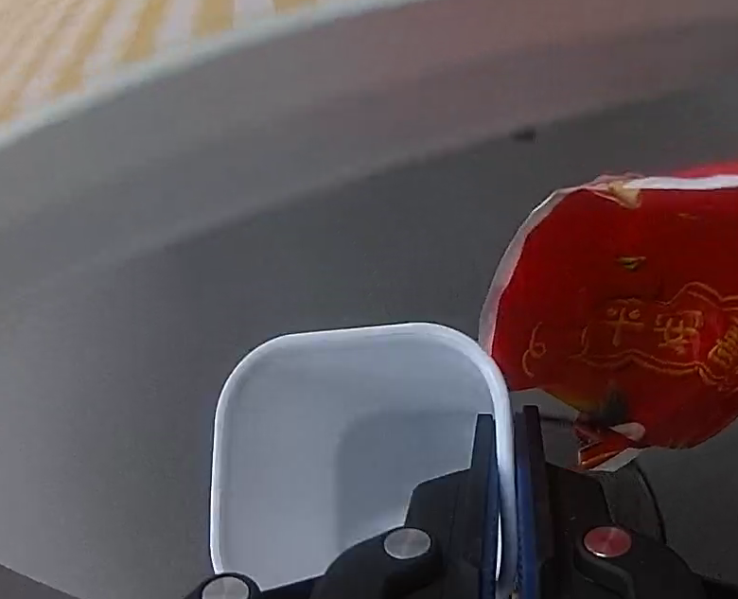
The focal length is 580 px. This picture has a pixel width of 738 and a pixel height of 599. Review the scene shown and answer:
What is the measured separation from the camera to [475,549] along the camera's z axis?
0.081 metres

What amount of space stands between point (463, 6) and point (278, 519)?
5.21 inches

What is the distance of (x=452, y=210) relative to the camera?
3.751 ft

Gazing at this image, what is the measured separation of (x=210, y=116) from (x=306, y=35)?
30 millimetres

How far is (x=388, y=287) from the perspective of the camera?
105.4 cm

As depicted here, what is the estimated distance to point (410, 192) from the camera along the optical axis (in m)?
1.200

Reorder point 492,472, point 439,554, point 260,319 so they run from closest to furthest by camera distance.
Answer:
point 439,554
point 492,472
point 260,319

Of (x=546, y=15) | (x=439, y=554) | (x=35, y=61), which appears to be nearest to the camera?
(x=439, y=554)

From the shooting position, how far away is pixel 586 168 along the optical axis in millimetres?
1150

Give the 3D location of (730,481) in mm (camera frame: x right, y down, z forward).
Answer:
(514, 277, 705)

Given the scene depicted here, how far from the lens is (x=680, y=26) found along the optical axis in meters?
0.141

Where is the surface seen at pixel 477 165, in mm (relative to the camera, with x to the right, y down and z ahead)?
(228, -289, 1217)

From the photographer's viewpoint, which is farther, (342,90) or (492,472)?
(342,90)

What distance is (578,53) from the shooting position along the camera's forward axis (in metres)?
0.143

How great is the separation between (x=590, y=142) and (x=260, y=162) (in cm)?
121.7

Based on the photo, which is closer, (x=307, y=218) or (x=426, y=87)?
(x=426, y=87)

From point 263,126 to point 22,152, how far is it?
65 mm

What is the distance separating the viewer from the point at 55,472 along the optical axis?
943 mm

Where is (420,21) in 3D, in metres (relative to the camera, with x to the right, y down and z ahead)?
(0.010, -0.066, 0.128)

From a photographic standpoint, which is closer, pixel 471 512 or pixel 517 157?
pixel 471 512

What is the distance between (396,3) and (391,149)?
0.140 feet

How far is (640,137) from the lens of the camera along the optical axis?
118.5cm

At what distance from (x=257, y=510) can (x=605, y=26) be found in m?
0.156
